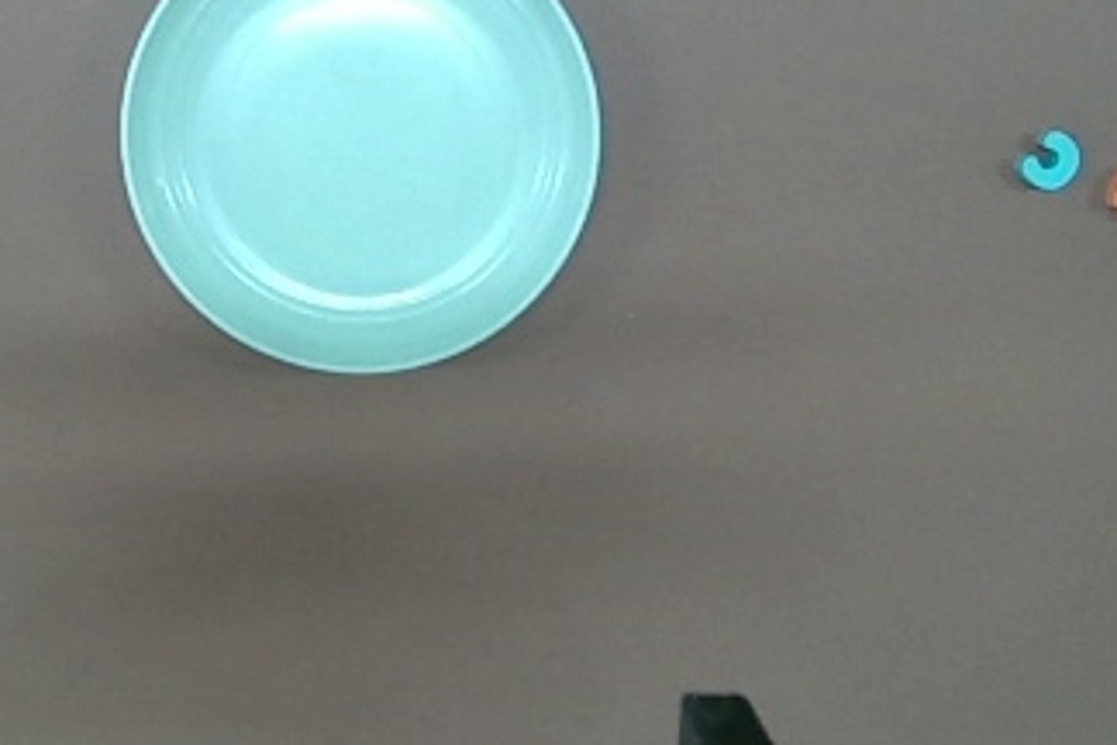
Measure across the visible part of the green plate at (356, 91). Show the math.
Real span ≈ 19.6 cm
Edge pixels: (122, 134), (598, 134)
Apparent span = 598 − 122 = 476 px
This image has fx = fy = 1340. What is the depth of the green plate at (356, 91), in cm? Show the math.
Depth = focal length × real span / apparent span = 1340 × 19.6 / 476 = 55.2 cm
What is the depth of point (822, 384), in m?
0.59
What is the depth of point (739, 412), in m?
0.59
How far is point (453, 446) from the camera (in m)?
0.59
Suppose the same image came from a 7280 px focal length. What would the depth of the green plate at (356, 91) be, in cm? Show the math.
Depth = focal length × real span / apparent span = 7280 × 19.6 / 476 = 299.8 cm
